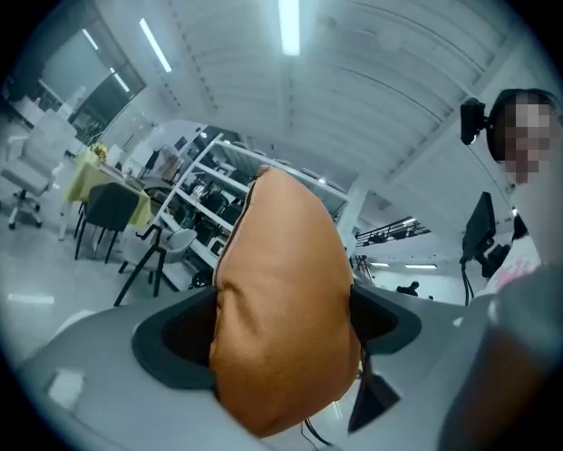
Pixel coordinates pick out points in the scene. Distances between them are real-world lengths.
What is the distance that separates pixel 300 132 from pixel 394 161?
1.570 meters

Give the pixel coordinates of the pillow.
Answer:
[281, 312]

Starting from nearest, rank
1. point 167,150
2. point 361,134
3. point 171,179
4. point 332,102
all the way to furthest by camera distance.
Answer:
point 332,102, point 361,134, point 167,150, point 171,179

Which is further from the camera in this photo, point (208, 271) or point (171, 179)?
point (171, 179)

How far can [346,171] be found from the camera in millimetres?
2031

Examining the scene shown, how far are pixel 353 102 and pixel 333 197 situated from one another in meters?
1.206

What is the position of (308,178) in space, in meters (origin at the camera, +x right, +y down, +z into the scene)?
(0.282, -0.492, 1.370)

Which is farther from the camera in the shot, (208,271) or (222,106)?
(222,106)

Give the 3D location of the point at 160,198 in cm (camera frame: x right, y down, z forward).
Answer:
(-330.8, -73.6, 304.2)

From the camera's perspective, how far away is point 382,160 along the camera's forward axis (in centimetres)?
166.1

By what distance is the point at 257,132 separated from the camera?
2262mm

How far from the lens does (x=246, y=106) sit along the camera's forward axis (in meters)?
2.015

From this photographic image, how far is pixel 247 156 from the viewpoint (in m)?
1.589

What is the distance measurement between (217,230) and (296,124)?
201.8cm

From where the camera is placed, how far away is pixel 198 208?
1.375 meters

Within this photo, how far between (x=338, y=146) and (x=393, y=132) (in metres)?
0.872

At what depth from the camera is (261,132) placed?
7.251ft

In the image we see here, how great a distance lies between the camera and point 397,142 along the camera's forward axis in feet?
4.152
